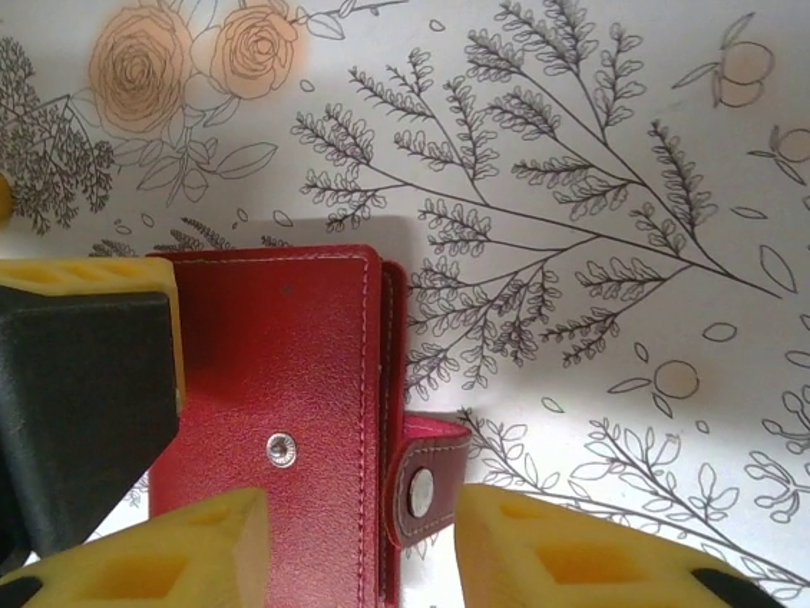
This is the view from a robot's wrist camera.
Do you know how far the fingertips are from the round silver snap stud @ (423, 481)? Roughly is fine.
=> Around 4 centimetres, I'd say.
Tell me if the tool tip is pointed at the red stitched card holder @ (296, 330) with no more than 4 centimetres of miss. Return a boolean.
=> True
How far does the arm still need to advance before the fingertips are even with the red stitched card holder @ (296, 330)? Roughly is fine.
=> Something like 5 centimetres.
